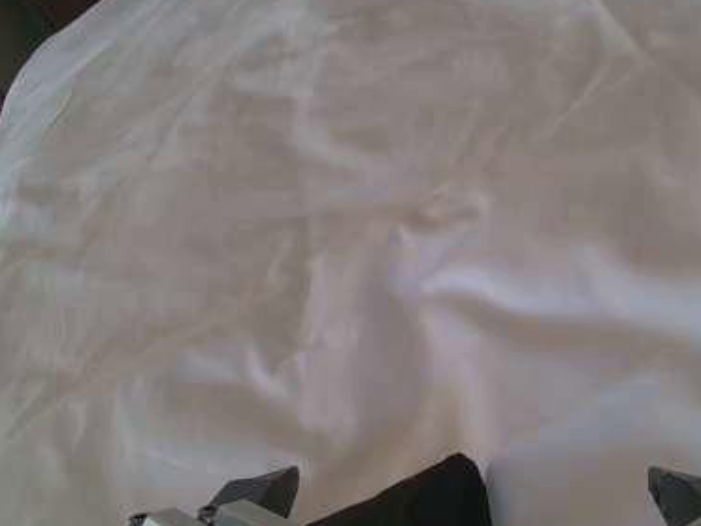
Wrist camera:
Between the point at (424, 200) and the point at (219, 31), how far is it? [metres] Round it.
0.60 m.
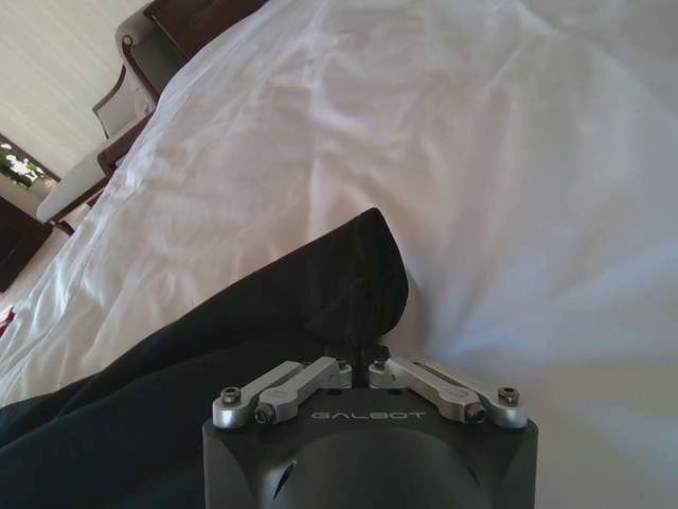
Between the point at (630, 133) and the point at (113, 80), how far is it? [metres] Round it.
4.06 m.
